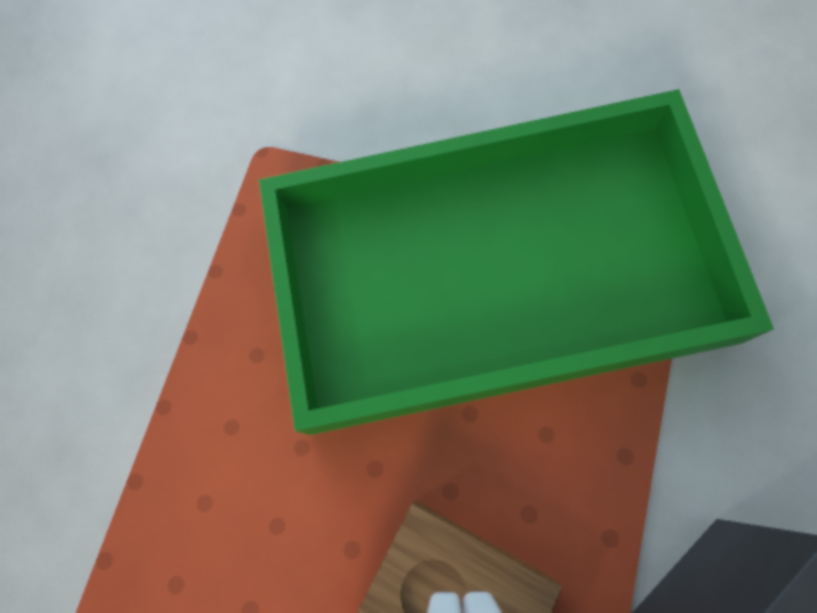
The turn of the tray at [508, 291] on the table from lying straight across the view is 11°.
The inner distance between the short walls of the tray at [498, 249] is 0.180 m.
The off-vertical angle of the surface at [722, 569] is 0°.
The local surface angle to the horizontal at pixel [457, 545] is 0°.
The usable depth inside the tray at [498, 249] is 0.020 m.
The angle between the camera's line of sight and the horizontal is 73°.
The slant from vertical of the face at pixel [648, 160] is 90°.
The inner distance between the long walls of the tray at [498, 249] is 0.100 m.
